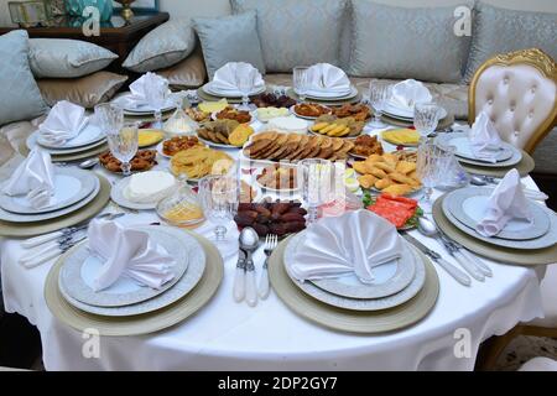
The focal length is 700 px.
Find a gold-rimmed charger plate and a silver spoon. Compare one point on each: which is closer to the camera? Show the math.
Gold-rimmed charger plate: at (145, 318), depth ≈ 126.0 cm
Silver spoon: at (249, 262), depth ≈ 139.4 cm
Comparison: 126.0 < 139.4
Closer to the camera: gold-rimmed charger plate
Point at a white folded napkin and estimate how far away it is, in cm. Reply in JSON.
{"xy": [347, 246], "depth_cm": 136.5}
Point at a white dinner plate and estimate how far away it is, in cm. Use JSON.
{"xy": [164, 296], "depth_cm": 129.5}
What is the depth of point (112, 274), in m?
1.31
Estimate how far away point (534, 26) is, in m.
3.46
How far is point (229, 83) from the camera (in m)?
2.43
